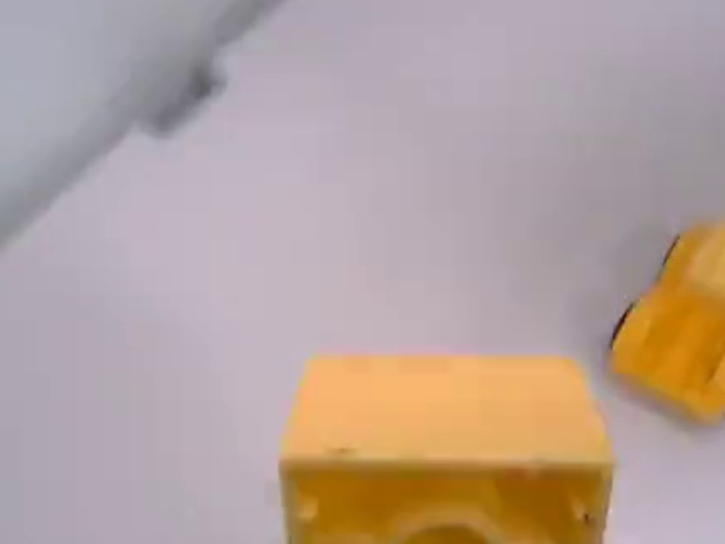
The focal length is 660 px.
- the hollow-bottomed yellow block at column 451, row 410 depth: 7.2 cm
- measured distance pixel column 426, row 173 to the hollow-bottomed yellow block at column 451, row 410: 33.4 cm
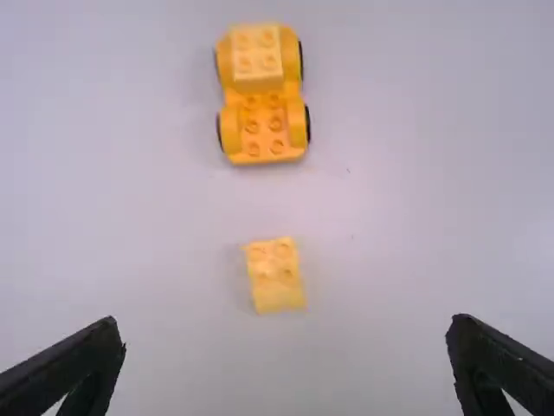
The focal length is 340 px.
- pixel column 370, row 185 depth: 24.0 cm
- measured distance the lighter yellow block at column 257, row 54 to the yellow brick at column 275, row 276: 14.1 cm
